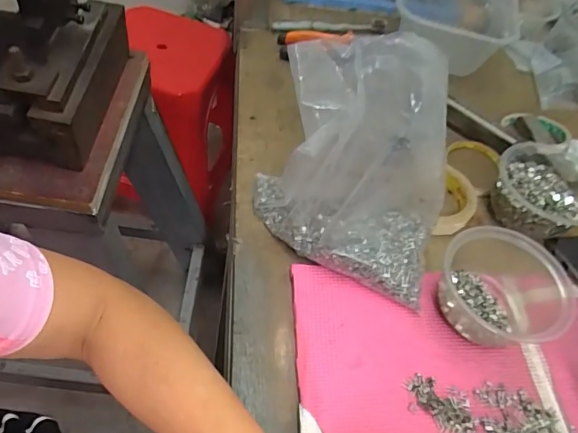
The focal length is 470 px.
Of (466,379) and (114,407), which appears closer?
(466,379)

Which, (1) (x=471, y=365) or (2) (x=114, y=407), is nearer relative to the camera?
(1) (x=471, y=365)

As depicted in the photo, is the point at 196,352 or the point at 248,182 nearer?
the point at 196,352

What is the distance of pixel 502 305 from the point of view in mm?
482

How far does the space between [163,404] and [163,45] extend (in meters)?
0.93

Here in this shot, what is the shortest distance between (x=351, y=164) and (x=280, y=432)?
0.827 feet

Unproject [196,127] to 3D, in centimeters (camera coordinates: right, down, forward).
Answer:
(-20.9, -20.0, 106.0)

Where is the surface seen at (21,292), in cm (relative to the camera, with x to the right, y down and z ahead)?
(-16.6, 4.7, 27.6)

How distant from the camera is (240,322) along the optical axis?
435 millimetres

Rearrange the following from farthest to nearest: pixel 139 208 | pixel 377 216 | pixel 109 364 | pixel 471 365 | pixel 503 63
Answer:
pixel 139 208
pixel 503 63
pixel 377 216
pixel 471 365
pixel 109 364

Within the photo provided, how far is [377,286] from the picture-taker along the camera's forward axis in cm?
45.8

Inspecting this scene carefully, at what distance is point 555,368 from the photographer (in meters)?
0.45

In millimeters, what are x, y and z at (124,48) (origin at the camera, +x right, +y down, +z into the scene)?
(-232, -236, 660)

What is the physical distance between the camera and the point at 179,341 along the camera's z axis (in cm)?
34.5

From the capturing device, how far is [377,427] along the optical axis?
1.287 feet

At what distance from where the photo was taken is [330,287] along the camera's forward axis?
0.46m

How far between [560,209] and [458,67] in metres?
0.27

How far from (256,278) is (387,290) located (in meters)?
0.13

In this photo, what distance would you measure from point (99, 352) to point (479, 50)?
622 millimetres

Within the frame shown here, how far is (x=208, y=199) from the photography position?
1.23m

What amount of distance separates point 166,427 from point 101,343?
7.6 cm

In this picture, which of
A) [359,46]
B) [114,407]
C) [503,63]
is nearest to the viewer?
[359,46]

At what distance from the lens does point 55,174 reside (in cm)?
54.6
